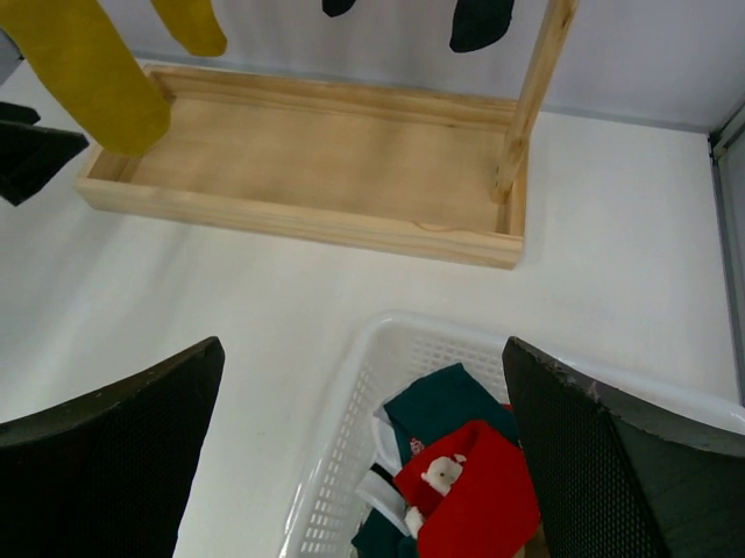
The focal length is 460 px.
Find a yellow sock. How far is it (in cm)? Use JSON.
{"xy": [68, 40], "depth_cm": 35.1}
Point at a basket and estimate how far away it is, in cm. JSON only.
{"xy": [402, 345], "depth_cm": 43.8}
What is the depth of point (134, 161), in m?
0.65
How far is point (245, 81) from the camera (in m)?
0.66
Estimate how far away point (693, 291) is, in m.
0.53
